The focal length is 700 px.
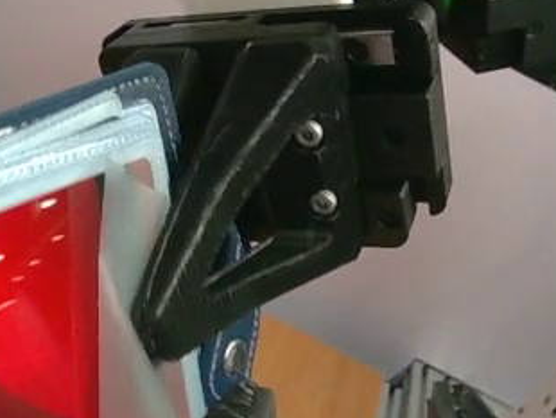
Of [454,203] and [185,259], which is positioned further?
[454,203]

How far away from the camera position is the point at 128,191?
0.137 m

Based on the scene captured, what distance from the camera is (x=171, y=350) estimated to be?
14.5 centimetres

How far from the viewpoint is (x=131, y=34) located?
20.5cm

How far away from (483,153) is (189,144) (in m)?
0.617

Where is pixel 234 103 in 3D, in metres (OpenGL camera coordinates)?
(-0.010, 0.025, -0.168)

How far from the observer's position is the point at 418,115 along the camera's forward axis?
19.0 centimetres

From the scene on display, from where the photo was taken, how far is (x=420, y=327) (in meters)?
0.839

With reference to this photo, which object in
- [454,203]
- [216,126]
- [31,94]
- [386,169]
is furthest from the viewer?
[31,94]

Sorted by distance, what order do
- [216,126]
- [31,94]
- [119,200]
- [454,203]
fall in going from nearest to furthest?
[119,200] < [216,126] < [454,203] < [31,94]

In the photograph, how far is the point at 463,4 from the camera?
0.263 m

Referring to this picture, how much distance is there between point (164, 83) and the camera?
16.0cm

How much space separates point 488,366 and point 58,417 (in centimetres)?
79.1

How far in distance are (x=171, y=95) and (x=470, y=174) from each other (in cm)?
63.7

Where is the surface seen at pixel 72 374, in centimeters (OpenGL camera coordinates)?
(-3.5, -2.8, -12.5)

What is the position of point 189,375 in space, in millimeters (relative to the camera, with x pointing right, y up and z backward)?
(-19, -36, -156)

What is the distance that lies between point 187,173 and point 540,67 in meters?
0.189

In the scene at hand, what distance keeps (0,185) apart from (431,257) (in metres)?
0.725

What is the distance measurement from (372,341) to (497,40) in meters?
0.635

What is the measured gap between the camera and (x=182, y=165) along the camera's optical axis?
0.170 metres

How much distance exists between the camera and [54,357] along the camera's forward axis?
0.121m

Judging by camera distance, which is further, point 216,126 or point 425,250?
point 425,250

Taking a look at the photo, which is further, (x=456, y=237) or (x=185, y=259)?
(x=456, y=237)
